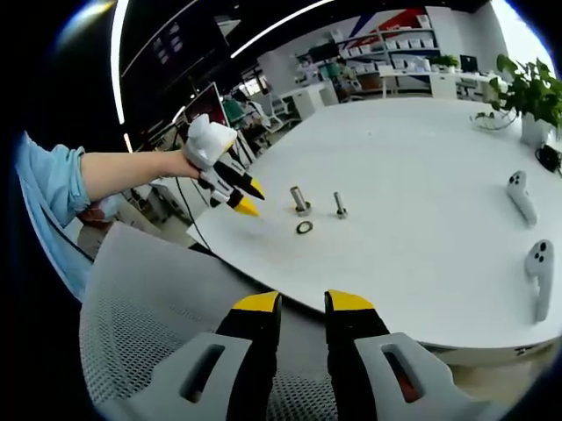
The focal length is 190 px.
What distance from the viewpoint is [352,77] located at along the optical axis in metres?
3.75

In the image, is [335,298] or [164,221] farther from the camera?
[164,221]

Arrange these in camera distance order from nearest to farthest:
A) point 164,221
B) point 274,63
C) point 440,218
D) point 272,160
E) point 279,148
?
point 440,218
point 272,160
point 279,148
point 164,221
point 274,63

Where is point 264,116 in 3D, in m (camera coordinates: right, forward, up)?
(-0.474, 2.533, 1.424)

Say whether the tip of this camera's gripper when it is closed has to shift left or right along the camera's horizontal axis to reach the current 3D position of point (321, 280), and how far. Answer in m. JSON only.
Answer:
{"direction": "right", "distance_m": 0.030}

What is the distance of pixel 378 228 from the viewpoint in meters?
0.31

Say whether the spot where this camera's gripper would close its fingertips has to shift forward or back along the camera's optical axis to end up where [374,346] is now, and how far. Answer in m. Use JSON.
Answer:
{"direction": "back", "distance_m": 0.078}

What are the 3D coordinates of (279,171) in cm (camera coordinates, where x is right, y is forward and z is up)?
(-5.6, 62.9, 13.3)

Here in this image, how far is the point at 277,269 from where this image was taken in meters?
0.33

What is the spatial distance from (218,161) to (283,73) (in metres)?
5.90

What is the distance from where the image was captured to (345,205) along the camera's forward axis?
0.38m

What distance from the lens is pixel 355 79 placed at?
379.4 cm

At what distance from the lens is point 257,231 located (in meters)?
0.44

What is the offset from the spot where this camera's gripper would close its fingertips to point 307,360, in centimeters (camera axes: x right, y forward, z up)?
(0.5, 6.3, -15.0)

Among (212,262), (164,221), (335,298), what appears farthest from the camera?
(164,221)

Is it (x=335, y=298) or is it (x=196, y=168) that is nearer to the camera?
(x=335, y=298)

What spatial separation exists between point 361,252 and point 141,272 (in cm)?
35.5

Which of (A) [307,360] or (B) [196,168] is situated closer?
(A) [307,360]

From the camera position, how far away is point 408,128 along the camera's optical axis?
528 millimetres

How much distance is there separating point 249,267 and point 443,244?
1.192ft

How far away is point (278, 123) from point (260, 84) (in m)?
3.13

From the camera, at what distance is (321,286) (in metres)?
0.27

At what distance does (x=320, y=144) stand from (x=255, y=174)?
277 mm

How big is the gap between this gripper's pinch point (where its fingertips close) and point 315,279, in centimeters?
16.9

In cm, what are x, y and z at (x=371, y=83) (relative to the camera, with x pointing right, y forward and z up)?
(215.2, 410.5, 363.3)

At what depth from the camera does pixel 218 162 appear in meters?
0.32

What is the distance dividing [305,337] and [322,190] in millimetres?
331
